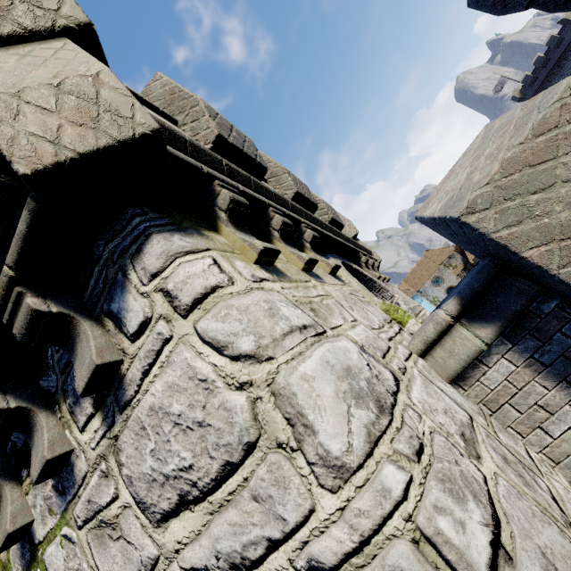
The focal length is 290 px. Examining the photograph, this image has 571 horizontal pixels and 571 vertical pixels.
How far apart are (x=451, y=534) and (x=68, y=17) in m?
4.20

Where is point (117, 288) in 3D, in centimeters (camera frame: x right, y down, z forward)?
(-120, 2, 204)

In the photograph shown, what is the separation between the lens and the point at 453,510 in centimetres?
131

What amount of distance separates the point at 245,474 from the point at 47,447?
1.76 m

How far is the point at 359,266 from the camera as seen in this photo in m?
8.00

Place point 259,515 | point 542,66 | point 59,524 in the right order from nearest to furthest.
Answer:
point 259,515 → point 59,524 → point 542,66

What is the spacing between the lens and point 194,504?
1691mm

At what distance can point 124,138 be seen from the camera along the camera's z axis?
73.9 inches

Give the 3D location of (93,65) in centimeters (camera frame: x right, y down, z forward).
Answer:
(-138, -158, 205)

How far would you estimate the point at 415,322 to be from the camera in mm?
4117

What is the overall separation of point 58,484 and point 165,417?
1.51 m

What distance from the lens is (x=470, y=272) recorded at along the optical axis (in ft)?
12.0

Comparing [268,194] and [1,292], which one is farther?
[268,194]

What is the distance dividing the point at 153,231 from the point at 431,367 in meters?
3.03

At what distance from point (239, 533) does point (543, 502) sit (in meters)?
1.93

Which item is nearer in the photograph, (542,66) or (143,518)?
(143,518)

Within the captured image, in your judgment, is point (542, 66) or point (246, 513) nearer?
point (246, 513)

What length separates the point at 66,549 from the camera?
7.59 feet

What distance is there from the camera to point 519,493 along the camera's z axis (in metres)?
1.73

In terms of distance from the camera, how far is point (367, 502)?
1.30m

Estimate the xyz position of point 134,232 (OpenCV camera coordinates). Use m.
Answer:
(-1.11, -0.39, 2.09)

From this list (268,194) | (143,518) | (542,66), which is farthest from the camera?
(542,66)

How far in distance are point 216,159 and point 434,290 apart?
52.4 meters
